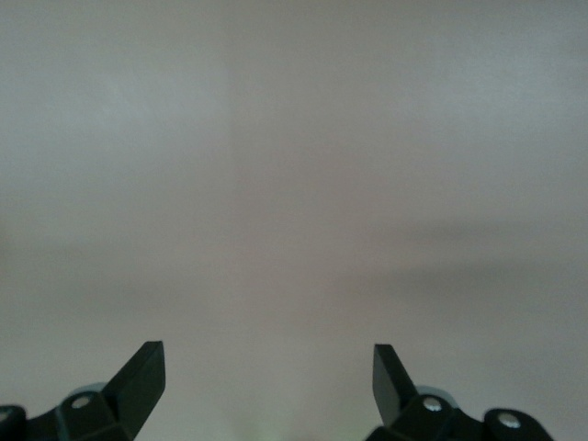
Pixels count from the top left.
farthest of the point at [481, 389] and the point at [212, 16]	the point at [481, 389]
the point at [67, 67] distance from viewpoint	50.7 centimeters
d(the point at [212, 16], the point at [481, 389])	70.8 centimeters
dist the point at [32, 123] to the point at [461, 269]	68.4 centimeters
distance from camera to the point at [461, 269]	54.8 centimeters
range to the point at [106, 82]	50.9 centimeters
depth reading for the point at [73, 220]	54.9 centimeters
the point at [32, 123] depth from viewpoint	52.2 centimeters
